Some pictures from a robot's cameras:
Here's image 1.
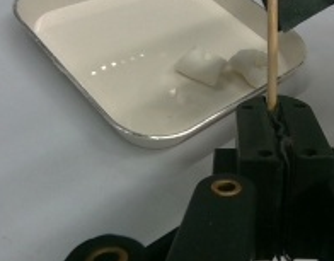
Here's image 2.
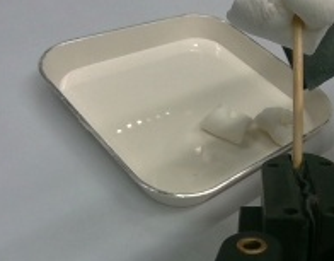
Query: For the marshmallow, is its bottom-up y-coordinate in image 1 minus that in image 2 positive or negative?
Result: positive
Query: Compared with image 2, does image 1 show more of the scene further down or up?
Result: down
